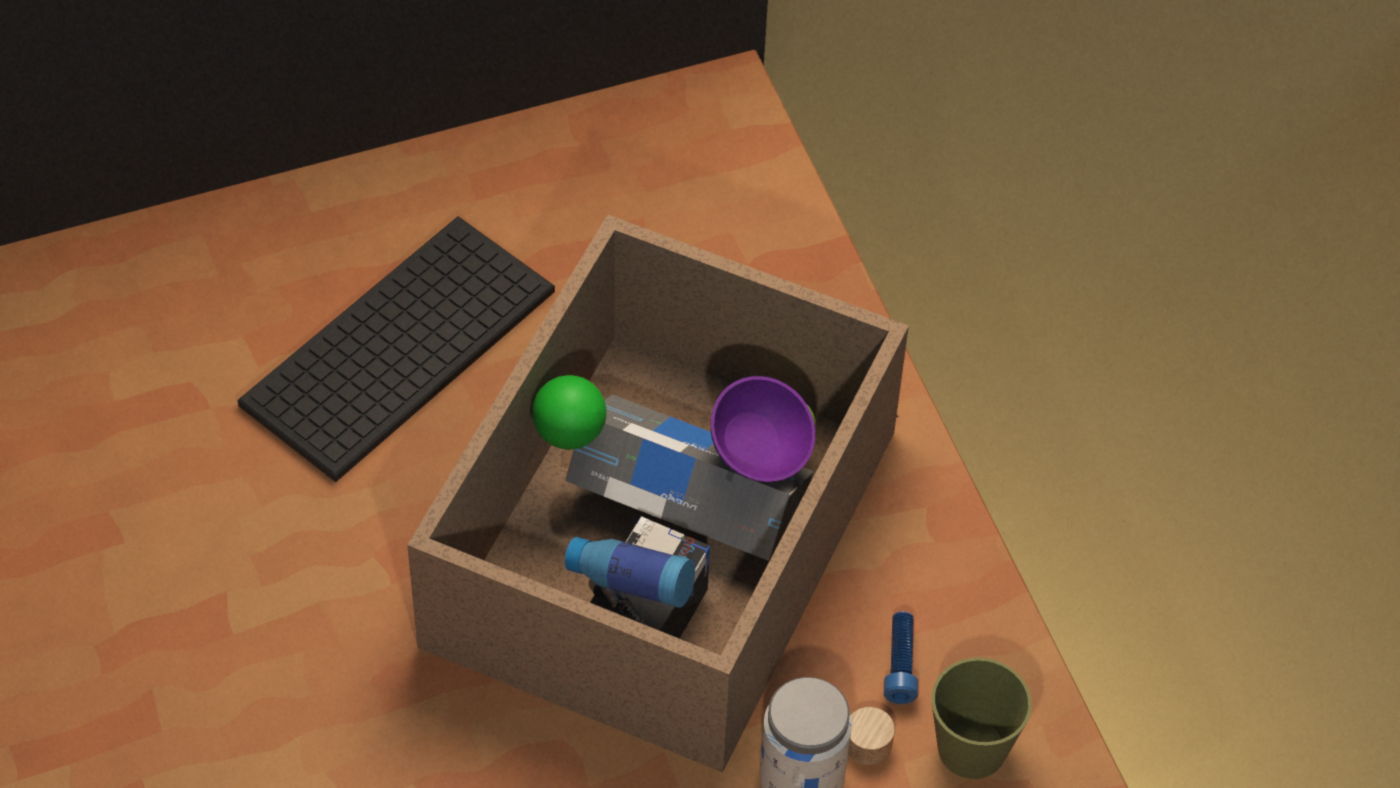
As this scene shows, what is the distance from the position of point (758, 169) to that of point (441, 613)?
648 millimetres

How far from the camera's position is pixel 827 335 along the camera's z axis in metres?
2.759

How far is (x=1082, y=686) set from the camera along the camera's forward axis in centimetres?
345.7

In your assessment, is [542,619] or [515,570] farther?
[515,570]

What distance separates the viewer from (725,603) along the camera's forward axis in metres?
2.739

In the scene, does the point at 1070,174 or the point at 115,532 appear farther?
the point at 1070,174

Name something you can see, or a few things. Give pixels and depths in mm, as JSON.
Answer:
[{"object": "bolt", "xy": [901, 662], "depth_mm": 2684}, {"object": "bottle", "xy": [633, 569], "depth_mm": 2580}]

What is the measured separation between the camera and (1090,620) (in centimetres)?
350.8

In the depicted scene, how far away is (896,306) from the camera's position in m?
3.769

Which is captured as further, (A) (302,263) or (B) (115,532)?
(A) (302,263)

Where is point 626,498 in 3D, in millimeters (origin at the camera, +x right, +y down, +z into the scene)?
(-67, 95, 2743)

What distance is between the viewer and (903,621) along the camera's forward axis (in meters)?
2.707

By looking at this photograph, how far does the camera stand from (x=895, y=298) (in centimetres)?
377.6

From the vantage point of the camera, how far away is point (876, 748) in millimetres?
2626

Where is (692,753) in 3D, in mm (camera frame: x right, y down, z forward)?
(-7, 314, 2638)

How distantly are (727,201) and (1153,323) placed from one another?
36.45 inches

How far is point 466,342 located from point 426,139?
0.896ft

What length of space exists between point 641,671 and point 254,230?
695 millimetres
